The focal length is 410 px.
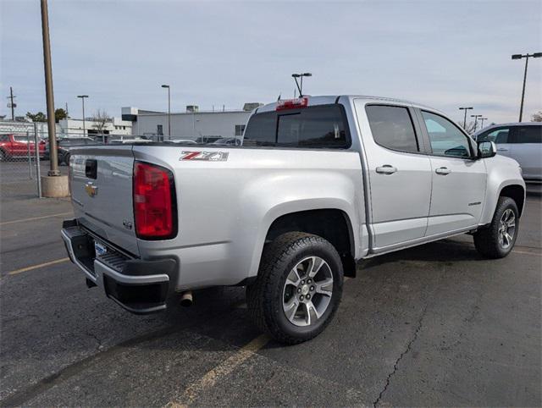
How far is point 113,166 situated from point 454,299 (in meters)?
3.34

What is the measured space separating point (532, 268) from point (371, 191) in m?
2.89

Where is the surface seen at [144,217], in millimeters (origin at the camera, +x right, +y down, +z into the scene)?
(-754, 78, 2430)

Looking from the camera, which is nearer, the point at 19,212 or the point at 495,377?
the point at 495,377

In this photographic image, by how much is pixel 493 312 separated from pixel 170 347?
112 inches

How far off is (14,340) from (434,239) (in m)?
3.99

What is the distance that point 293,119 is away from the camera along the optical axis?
4.20 metres

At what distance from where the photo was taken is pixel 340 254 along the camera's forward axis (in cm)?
360

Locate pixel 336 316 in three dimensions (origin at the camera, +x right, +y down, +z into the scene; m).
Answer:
(0.58, 0.99, 3.61)

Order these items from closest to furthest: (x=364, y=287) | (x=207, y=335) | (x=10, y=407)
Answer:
(x=10, y=407) < (x=207, y=335) < (x=364, y=287)

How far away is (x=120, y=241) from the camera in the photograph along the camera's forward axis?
8.93 ft

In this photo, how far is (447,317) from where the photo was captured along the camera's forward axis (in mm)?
3584

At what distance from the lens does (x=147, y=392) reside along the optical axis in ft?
8.26

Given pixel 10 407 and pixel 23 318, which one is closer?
pixel 10 407

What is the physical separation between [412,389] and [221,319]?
65.3 inches

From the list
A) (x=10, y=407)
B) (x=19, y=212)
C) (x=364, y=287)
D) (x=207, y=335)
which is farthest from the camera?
(x=19, y=212)

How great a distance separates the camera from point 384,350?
303 centimetres

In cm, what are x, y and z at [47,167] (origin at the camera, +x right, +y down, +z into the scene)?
(-1133, -186, 2066)

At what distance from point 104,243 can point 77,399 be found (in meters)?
1.05

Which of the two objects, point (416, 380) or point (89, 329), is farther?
point (89, 329)

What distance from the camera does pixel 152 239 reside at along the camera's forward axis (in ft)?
7.98

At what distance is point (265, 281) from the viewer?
2.83 metres

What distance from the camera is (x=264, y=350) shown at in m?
3.02
